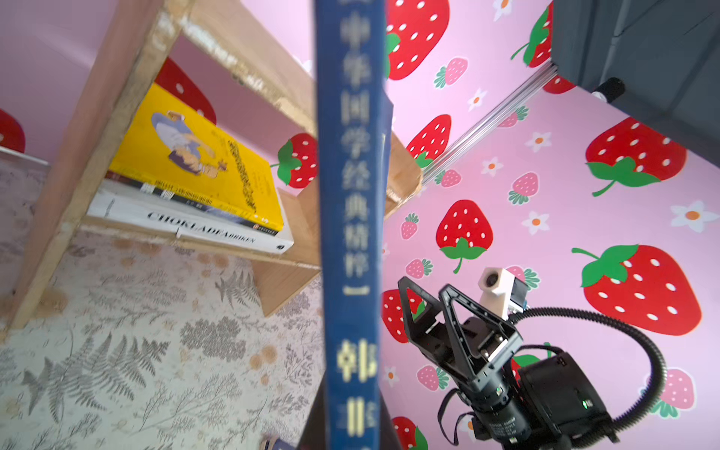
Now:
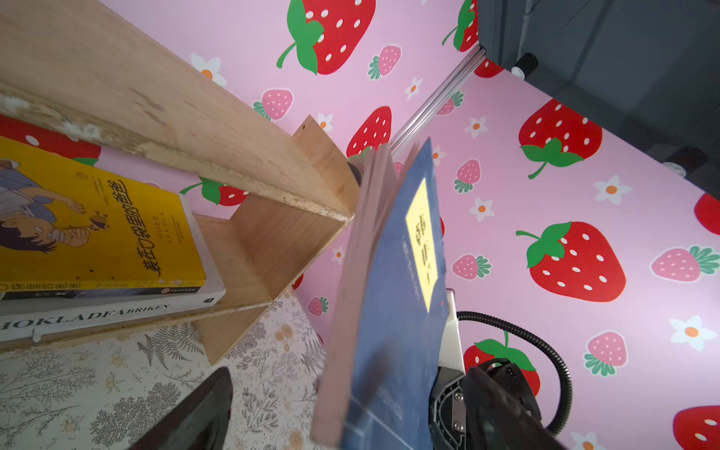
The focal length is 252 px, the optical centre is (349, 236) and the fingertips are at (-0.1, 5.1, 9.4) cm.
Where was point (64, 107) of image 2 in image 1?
[250, 65]
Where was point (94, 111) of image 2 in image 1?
[262, 70]
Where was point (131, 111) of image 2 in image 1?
[276, 76]
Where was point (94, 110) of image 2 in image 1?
[262, 69]
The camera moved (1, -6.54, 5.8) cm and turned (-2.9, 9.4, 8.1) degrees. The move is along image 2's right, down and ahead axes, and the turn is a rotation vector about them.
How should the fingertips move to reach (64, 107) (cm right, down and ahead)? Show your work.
In image 1: (250, 65)
Lens distortion: small
With the camera's turn undone = (250, 65) rotated by (2.9, -9.4, -8.1) degrees = (165, 49)
Disparity in x = 165 - 64 = 101 px
Pixels from centre = 165 - 349 = -184 px
Depth = (focal length · move right - pixels from centre · move ahead) / disparity = (252 · 1 - (-184) · 5.8) / 101 = (252 - (-1067.2)) / 101 = 1319.2 / 101 = 13.1 cm
Right of the camera ≈ -14.9 cm
Down from the camera ≈ -6.3 cm
Offset = (right, down, depth) - fingertips = (-14.9, -6.3, 13.1) - (-0.1, 5.1, 9.4) = (-14.8, -11.4, 3.7) cm
Between the fingers? no
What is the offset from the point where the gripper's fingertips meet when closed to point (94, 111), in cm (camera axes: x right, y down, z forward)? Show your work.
In image 1: (262, 70)
Lens distortion: small
With the camera's turn undone = (262, 70) rotated by (2.9, -9.4, -8.1) degrees = (181, 55)
Disparity in x = 181 - 94 = 87 px
Pixels from centre = 181 - 349 = -168 px
Depth = (focal length · move right - pixels from centre · move ahead) / disparity = (252 · 1 - (-168) · 5.8) / 87 = (252 - (-974.4)) / 87 = 1226.4 / 87 = 14.1 cm
Right of the camera ≈ -14.3 cm
Down from the camera ≈ -6.6 cm
Offset = (right, down, depth) - fingertips = (-14.3, -6.6, 14.1) - (-0.1, 5.1, 9.4) = (-14.2, -11.7, 4.7) cm
Between the fingers? no
